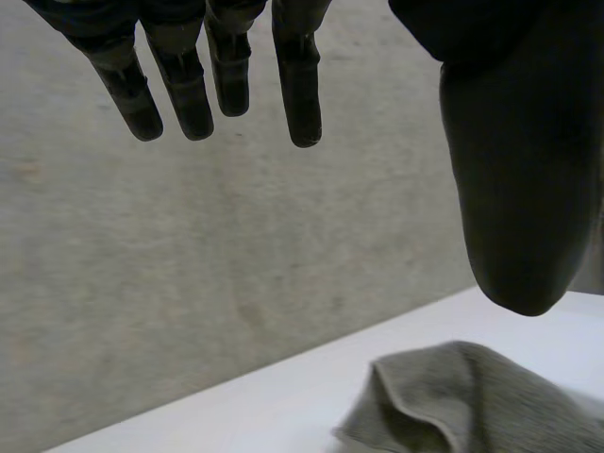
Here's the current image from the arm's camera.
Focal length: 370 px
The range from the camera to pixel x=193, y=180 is 63.3 cm.
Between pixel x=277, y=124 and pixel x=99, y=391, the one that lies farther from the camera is pixel x=277, y=124.
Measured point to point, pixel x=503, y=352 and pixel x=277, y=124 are 54.0 cm apart.
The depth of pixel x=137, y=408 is 58.9 cm.
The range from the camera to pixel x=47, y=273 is 54.0 cm.
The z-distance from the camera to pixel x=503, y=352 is 55.4 cm.
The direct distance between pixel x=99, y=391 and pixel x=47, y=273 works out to 19.7 cm.
